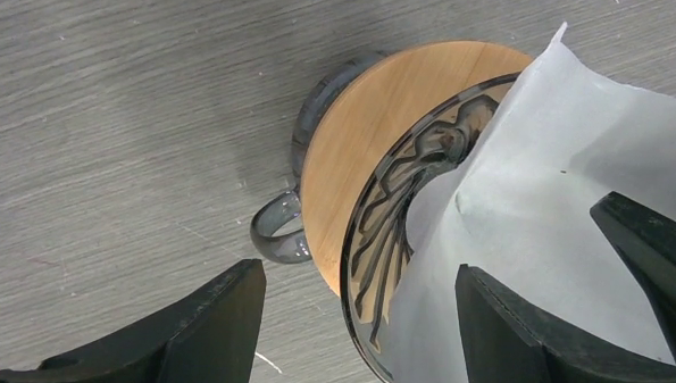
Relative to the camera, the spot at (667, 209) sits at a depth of 13 centimeters.
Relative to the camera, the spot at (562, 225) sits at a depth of 14 centimeters.
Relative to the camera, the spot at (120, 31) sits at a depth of 25 centimeters.
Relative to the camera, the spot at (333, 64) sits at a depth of 27 centimeters.
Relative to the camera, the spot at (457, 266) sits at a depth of 14 centimeters.
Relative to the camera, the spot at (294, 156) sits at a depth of 26 centimeters.
